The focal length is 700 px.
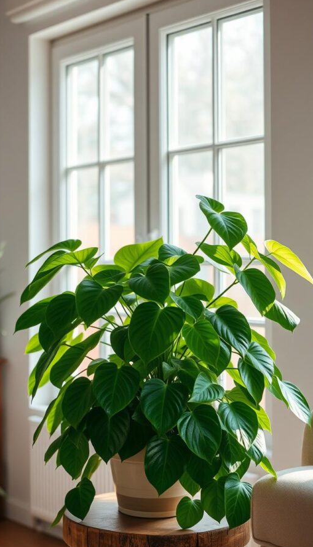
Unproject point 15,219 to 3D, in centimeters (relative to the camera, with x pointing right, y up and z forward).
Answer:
(-69, 26, 345)

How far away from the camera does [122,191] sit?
3093mm

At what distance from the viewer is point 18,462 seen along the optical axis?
11.2 ft

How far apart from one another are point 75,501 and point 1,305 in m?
2.01

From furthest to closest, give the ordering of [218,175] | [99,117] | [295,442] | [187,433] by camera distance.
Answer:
[99,117] → [218,175] → [295,442] → [187,433]

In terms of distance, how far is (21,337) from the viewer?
11.0 feet

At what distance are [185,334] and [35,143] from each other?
210cm

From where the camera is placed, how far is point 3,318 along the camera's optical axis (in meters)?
3.49

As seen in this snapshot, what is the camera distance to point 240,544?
1619 mm

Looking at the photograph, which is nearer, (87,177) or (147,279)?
(147,279)

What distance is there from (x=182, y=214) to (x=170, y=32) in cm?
75

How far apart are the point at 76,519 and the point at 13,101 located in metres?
2.36

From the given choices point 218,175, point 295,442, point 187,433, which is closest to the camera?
point 187,433

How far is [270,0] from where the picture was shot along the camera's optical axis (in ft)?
7.49

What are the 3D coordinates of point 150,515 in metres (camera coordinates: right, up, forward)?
(-0.01, -0.57, 1.66)

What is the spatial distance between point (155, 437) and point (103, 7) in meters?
2.06

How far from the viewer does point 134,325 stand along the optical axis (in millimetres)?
1473

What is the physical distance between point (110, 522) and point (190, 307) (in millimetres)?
540

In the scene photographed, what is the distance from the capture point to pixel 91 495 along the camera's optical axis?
162cm

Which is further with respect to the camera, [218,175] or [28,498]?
[28,498]

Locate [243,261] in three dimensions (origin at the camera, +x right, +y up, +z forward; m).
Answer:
(0.32, 0.04, 2.61)

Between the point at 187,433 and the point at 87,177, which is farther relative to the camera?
the point at 87,177

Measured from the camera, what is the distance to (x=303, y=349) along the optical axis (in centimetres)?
216
